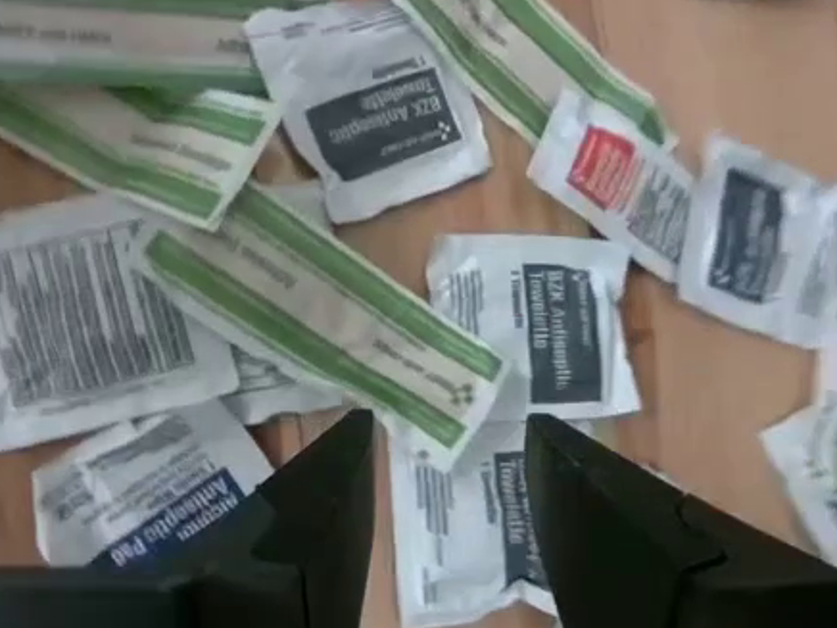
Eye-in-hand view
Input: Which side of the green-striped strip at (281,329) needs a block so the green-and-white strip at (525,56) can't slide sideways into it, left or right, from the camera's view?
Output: right
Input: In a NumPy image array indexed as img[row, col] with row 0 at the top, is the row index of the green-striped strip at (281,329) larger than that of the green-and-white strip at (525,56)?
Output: yes
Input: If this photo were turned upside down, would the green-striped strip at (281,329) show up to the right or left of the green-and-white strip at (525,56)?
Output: right
